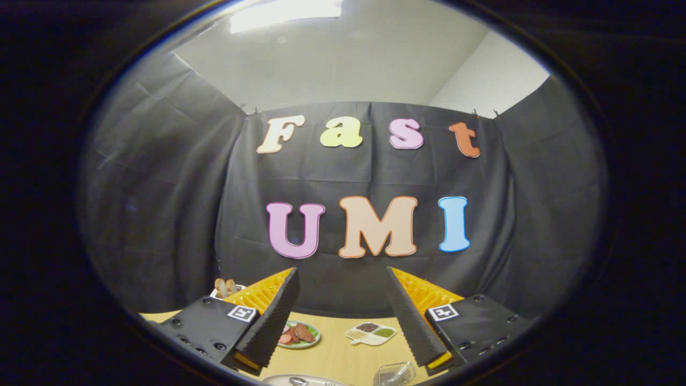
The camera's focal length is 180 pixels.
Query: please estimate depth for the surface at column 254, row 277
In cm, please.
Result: ~75.8 centimetres
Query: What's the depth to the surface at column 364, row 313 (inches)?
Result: ~26.9 inches
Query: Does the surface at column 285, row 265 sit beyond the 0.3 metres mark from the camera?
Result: yep
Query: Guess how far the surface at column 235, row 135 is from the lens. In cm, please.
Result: ~103.9 centimetres
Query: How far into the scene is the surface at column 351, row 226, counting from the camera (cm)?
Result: ~80.9 centimetres
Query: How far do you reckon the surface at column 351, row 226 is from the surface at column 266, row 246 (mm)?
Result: ~458 millimetres
